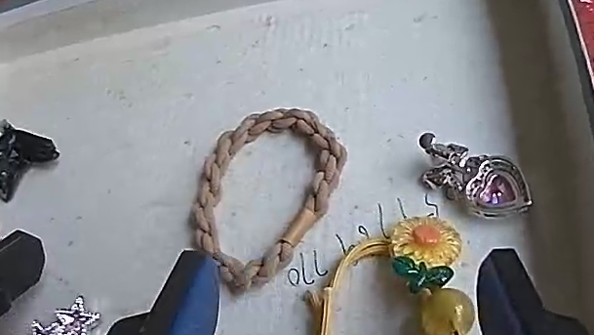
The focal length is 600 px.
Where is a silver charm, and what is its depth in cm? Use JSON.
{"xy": [488, 186], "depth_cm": 16.4}
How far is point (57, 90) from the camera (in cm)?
25.3
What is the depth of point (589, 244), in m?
0.142
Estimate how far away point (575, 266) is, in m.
0.147
